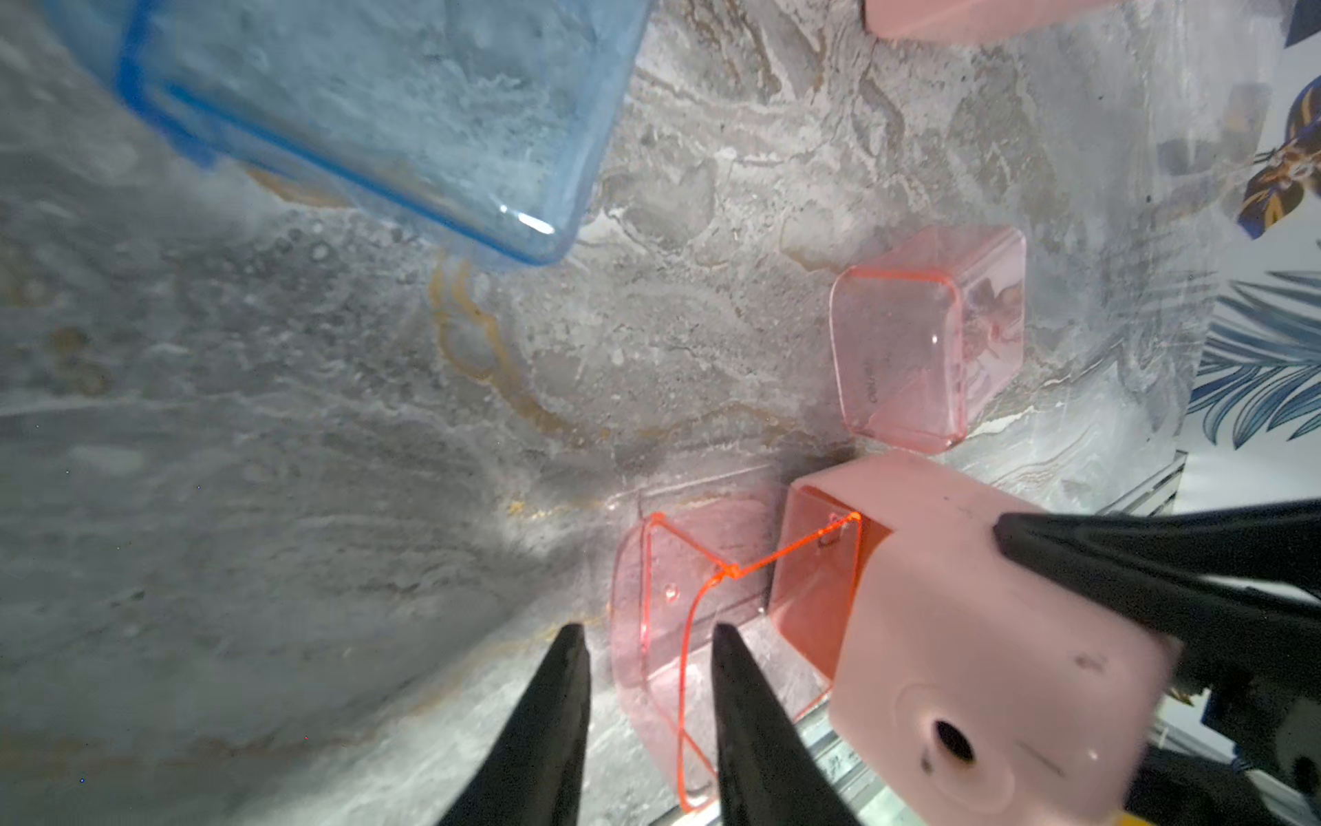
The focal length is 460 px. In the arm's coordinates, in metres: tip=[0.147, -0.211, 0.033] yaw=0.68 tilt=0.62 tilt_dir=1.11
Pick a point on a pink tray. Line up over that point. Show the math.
Pink tray: at (664, 608)
Where the gripper would land: (597, 588)
Gap right in the picture ≈ 0.020 m
Gap up in the picture ≈ -0.014 m
Picture right, in the arm's axes = (cos(yaw), sin(yaw)) = (cos(0.68), sin(0.68)) = (0.778, 0.629)
Picture up, in the arm's axes = (-sin(yaw), cos(yaw)) = (-0.629, 0.778)
Move = gap right × picture right + gap up × picture up = 0.020 × (0.778, 0.629) + (-0.014) × (-0.629, 0.778) = (0.024, 0.002) m
Goal = tip + move = (0.147, -0.211) + (0.024, 0.002) = (0.171, -0.209) m
Length of the move = √(0.024² + 0.002²) = 0.024 m
Lined up already (within 0.02 m)? 0.024 ≥ 0.02, so no
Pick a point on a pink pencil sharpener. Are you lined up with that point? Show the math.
Pink pencil sharpener: at (985, 644)
Where the gripper would land: (597, 588)
Gap right in the picture ≈ 0.053 m
Gap up in the picture ≈ 0.005 m (measured in the arm's xy plane; from this camera angle, the point appears below the landing spot)
Picture right, in the arm's axes = (cos(yaw), sin(yaw)) = (cos(0.68), sin(0.68)) = (0.778, 0.629)
Picture up, in the arm's axes = (-sin(yaw), cos(yaw)) = (-0.629, 0.778)
Move = gap right × picture right + gap up × picture up = 0.053 × (0.778, 0.629) + 0.005 × (-0.629, 0.778) = (0.038, 0.037) m
Goal = tip + move = (0.147, -0.211) + (0.038, 0.037) = (0.185, -0.174) m
Length of the move = √(0.038² + 0.037²) = 0.053 m
Lined up (within 0.02 m)? 0.053 ≥ 0.02, so no
